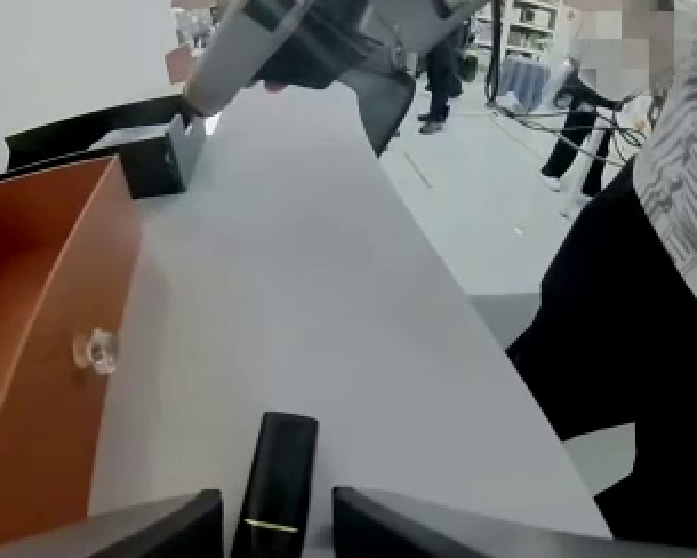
(1) Range to the lipstick near (270, 533) in inches? Roughly is fine. Tell me briefly.
Solution: Close to 3 inches.
(2) Any idea how far the spot at (225, 131) is from the lipstick near (270, 533) in inches? Roughly is fine. Tell me briefly.
Solution: Roughly 14 inches.
(3) Depth of the spot at (174, 305) from the viewer in inches? Roughly is fine. Tell me briefly.
Solution: Close to 6 inches.
(4) what's the real distance the spot at (17, 136) to the spot at (92, 115)
(in inches) Roughly is fine. Tell me briefly.
Solution: It comes to 4 inches.
